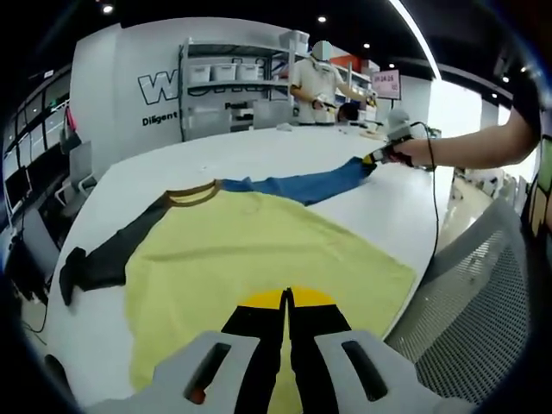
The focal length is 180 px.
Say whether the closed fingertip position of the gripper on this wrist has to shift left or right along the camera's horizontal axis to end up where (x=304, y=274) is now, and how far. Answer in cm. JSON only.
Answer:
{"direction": "right", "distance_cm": 3.2}

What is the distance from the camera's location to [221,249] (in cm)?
24.7

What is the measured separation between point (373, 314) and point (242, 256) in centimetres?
18.4

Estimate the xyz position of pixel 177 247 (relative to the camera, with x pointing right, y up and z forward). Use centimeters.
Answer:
(-15.7, -6.2, 24.2)

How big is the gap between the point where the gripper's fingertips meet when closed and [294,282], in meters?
0.09

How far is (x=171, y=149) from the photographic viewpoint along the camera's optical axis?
0.81 meters

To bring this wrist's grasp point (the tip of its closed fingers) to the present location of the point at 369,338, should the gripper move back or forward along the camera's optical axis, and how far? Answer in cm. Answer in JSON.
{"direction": "back", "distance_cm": 7.3}

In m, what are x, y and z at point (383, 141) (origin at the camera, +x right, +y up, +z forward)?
(0.754, 0.479, 1.127)

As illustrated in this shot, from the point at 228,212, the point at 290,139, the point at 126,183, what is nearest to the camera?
the point at 228,212

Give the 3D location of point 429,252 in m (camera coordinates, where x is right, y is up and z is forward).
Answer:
(0.263, -0.081, 0.235)

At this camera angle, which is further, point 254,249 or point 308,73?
point 308,73

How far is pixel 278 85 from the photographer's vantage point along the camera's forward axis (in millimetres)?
2488

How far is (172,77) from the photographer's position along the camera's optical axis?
1.73 m

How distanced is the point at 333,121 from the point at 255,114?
108.0 centimetres

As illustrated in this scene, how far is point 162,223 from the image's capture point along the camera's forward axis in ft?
0.94

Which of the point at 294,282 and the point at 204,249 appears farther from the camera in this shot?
the point at 204,249

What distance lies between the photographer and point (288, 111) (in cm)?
243.0

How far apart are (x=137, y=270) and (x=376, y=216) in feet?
1.38

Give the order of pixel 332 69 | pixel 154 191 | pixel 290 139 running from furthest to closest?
pixel 332 69, pixel 290 139, pixel 154 191

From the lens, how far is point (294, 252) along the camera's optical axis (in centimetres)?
24.9

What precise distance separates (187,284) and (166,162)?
614 mm

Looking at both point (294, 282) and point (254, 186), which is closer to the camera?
point (294, 282)

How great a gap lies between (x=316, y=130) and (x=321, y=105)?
29.6cm

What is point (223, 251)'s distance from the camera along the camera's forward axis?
0.24 m

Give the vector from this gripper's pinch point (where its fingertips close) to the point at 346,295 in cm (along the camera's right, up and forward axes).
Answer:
(8.1, -5.5, 6.4)

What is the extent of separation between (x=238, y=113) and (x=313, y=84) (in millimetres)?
1440

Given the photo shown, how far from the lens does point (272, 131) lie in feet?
3.73
